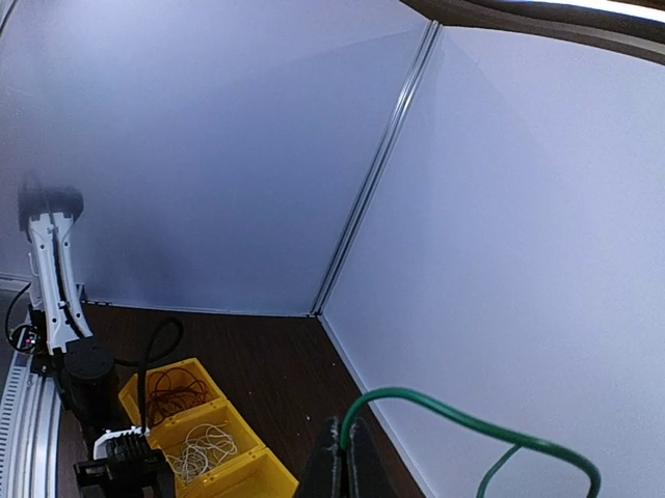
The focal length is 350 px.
From where this photo was taken, how far away is the spot at (462, 127)?
~72.2 cm.
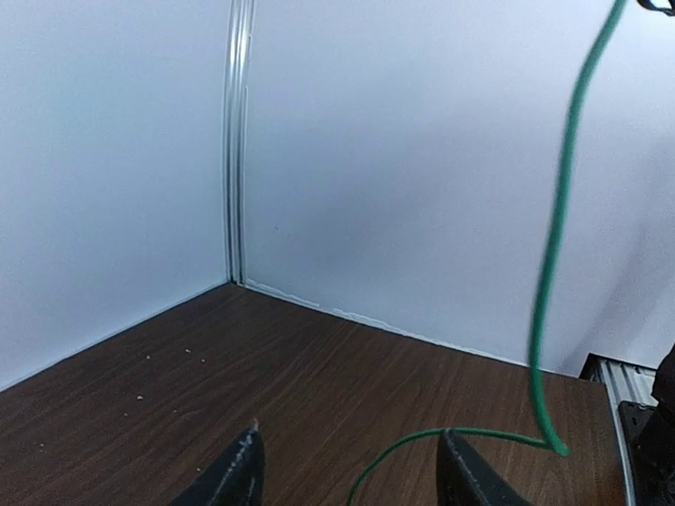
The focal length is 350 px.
From where this photo was taken, how far away is the spot at (505, 55)?
~41.8 cm.
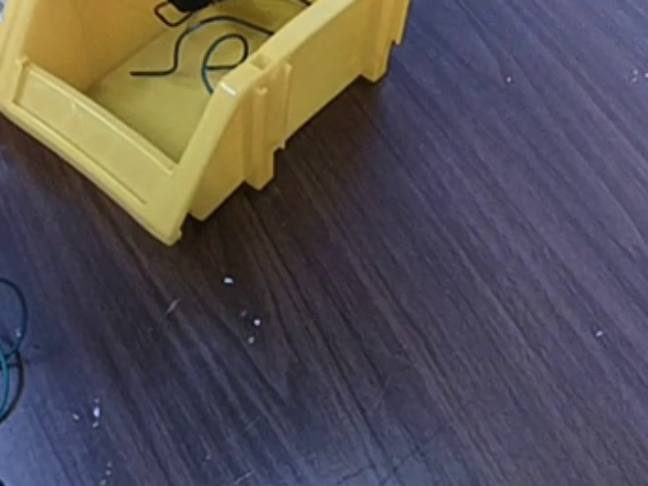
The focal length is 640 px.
From where this photo was taken, how far away is the spot at (330, 217)?
~28.0 cm.
